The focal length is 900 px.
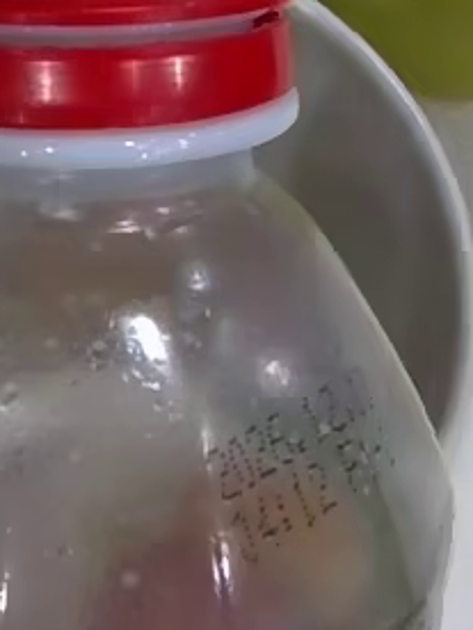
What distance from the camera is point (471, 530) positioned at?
47.7 cm

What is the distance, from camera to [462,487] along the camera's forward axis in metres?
0.48

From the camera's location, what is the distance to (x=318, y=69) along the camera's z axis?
0.884 ft

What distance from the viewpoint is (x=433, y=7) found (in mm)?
409

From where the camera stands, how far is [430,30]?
427mm

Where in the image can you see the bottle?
(122, 507)
